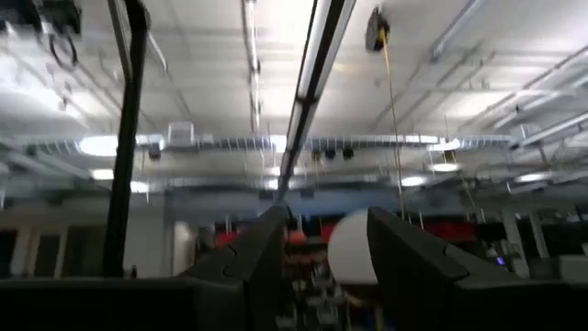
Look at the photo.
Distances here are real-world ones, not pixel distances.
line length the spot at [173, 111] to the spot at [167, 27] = 145 cm.
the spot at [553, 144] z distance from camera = 451 cm.
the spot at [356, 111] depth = 397 cm.
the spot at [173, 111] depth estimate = 387 cm.
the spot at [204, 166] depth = 516 cm.
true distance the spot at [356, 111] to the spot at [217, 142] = 206 cm.
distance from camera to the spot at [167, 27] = 259 cm.
